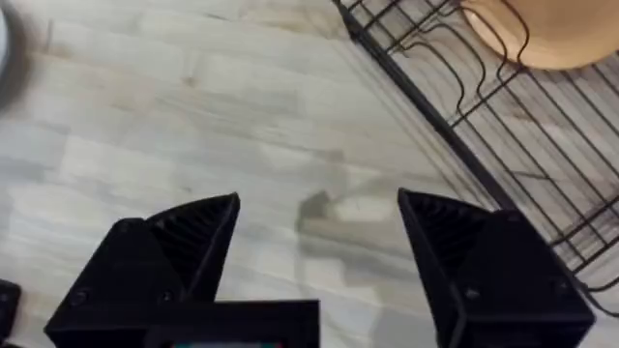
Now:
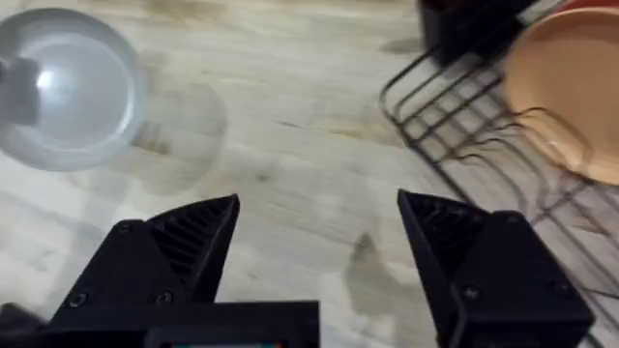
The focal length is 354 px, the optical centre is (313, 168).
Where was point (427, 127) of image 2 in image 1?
[371, 15]
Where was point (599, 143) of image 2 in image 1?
[536, 28]
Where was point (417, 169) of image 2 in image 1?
[360, 64]
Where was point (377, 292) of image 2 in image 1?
[322, 192]
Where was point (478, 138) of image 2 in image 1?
[423, 26]
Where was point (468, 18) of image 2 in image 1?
out of view
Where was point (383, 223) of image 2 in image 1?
[326, 123]
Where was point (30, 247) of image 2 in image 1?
out of view
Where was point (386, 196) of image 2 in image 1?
[328, 94]
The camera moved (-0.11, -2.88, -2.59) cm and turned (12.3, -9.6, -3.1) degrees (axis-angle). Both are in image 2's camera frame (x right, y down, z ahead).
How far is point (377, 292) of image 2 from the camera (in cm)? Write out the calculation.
Same point in image 1: (322, 192)
Lens distortion: small
Corrected for the turn = (322, 192) rotated by (-12.3, 9.6, 3.1) degrees = (380, 274)
Shift in y = 274 - 292 = -18 px
Pixels from centre = 274 - 168 = 106 px
Depth = (focal length · move down - pixels from centre · move ahead) / shift = (354 · (-2.88) - 106 · (-2.59)) / (-18) = (-1019.52 - (-274.54)) / (-18) = -744.98 / (-18) = 41.4 cm
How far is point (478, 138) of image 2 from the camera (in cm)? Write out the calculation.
Same point in image 1: (423, 26)
Lens distortion: small
Corrected for the turn = (423, 26) rotated by (-12.3, 9.6, 3.1) degrees = (489, 110)
Shift in y = 110 - 138 = -28 px
Pixels from centre = 110 - 168 = -58 px
Depth = (focal length · move down - pixels from centre · move ahead) / shift = (354 · (-2.88) - (-58) · (-2.59)) / (-28) = (-1019.52 - 150.22) / (-28) = -1169.74 / (-28) = 41.8 cm
